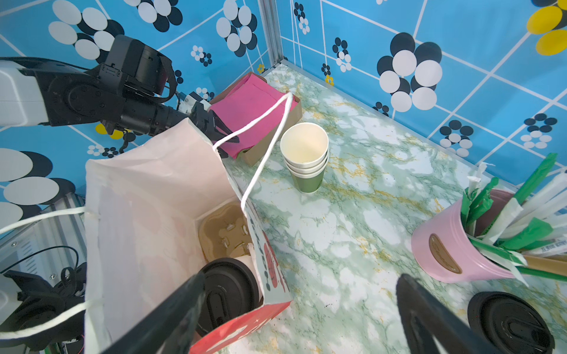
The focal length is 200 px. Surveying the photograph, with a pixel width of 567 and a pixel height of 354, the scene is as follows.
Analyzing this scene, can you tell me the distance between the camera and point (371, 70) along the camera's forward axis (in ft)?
1.77

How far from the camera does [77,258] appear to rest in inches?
16.53

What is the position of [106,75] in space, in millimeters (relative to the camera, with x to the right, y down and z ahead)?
(-252, -121, 264)

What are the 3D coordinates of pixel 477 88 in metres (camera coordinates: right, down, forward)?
(0.367, -0.160, 0.398)

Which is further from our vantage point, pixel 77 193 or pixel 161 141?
pixel 77 193

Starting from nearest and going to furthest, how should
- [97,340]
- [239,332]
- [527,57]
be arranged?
[97,340] < [239,332] < [527,57]

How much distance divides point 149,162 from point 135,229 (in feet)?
0.24

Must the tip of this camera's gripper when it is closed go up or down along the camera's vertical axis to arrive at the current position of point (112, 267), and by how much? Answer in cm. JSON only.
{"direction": "down", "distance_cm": 2.7}

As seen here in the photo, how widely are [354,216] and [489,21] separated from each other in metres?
0.39

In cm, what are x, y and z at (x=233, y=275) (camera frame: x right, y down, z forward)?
(-7.3, 11.5, 23.7)

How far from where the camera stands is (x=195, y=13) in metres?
0.51

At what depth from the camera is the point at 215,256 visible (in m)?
0.37

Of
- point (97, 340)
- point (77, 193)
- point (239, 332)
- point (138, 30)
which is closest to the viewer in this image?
point (97, 340)

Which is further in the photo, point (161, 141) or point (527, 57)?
point (527, 57)

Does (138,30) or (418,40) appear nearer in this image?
(418,40)

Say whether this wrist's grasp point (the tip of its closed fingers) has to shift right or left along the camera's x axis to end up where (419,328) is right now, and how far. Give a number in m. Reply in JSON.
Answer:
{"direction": "right", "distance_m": 0.046}

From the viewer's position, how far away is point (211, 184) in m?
0.34

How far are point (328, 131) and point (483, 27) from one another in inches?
13.23

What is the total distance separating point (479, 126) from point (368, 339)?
1.536 feet

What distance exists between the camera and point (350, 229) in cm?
41.6

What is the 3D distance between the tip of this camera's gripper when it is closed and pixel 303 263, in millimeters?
318

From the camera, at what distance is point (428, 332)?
0.220 ft

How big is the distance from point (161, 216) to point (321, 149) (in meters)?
0.27

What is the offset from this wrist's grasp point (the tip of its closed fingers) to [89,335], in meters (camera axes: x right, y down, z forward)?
(-0.142, 0.053, 0.041)

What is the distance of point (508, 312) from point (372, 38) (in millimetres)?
554

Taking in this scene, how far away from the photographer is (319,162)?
1.115 feet

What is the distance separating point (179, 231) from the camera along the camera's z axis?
0.32 m
